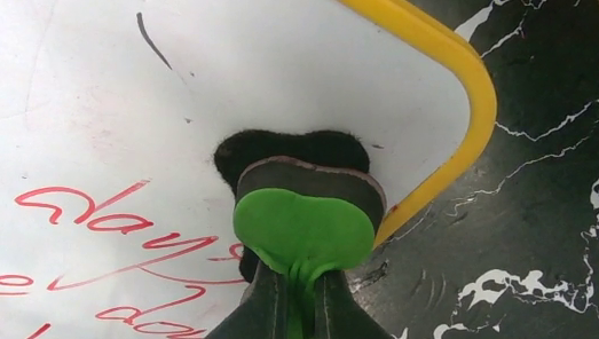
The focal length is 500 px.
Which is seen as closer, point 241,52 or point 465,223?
point 241,52

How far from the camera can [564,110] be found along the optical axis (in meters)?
0.231

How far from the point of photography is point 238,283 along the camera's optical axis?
16.9cm

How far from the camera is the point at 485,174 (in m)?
0.239

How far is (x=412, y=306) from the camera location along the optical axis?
252mm

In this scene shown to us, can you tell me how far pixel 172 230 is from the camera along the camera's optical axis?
151 mm

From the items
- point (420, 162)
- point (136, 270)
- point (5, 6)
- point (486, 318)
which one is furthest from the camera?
point (486, 318)

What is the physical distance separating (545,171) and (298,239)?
0.545 ft

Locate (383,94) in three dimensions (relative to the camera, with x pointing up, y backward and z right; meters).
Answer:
(0.017, -0.115, 0.019)

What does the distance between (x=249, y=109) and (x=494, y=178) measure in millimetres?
161

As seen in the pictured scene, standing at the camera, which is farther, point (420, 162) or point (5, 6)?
point (420, 162)

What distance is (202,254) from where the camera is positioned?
158mm

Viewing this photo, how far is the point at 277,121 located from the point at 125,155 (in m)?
0.041

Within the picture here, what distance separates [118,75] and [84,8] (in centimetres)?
1.5

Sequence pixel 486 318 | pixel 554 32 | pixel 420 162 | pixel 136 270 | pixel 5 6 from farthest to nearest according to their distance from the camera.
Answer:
pixel 486 318 > pixel 554 32 > pixel 136 270 > pixel 420 162 > pixel 5 6

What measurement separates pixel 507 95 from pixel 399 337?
0.133m

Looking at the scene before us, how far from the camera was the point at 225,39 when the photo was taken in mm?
108

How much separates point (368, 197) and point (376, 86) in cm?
2.6

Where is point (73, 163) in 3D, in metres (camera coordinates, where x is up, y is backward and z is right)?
(0.001, -0.131, -0.059)

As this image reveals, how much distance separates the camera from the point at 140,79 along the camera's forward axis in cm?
11.5

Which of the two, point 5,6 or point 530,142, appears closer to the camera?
point 5,6

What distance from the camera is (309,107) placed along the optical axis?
0.119 metres

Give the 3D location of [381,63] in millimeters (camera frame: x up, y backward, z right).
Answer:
(23, -109, 18)
